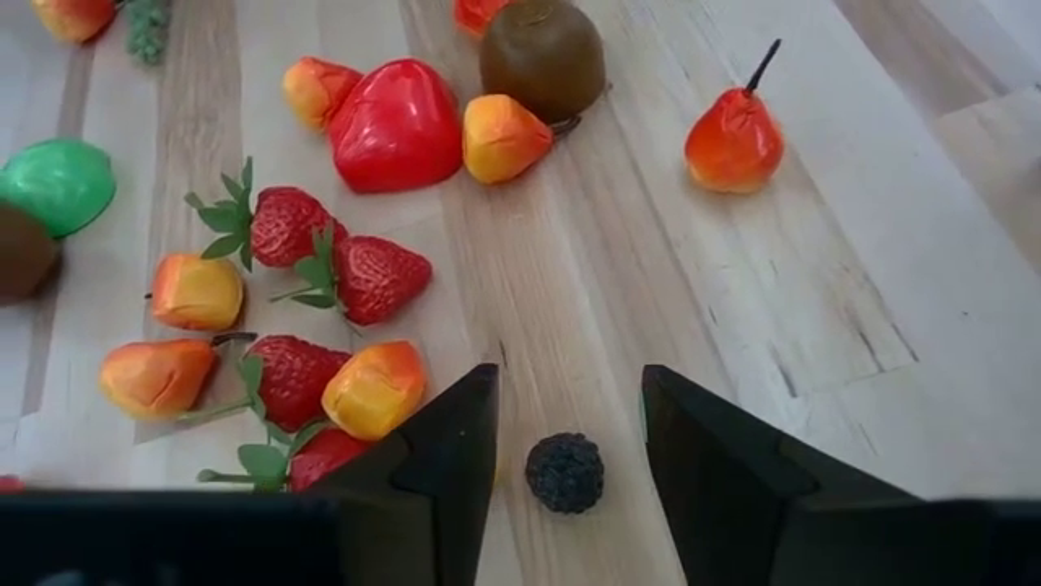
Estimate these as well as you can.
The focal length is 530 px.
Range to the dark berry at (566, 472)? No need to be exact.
15 cm
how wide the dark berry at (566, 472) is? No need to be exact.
2 cm
